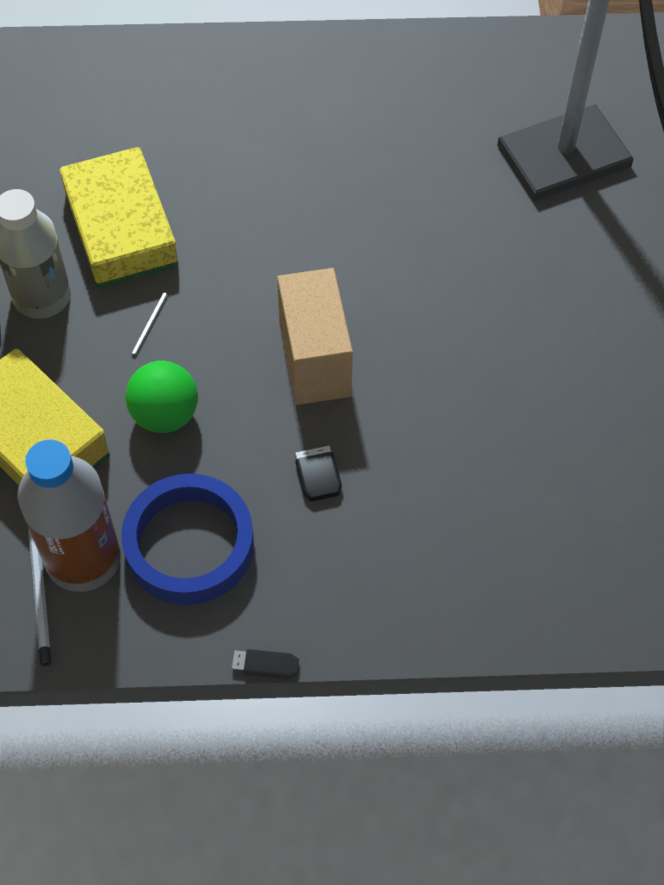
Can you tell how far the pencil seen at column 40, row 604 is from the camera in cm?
105.0 cm
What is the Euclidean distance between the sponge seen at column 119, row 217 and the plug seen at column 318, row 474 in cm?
28.7 cm
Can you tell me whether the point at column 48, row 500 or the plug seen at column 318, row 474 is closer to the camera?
the point at column 48, row 500
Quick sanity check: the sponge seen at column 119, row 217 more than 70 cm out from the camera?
yep
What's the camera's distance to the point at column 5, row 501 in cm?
109.9 cm
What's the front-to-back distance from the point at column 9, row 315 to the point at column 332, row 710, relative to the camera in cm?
67.4 cm
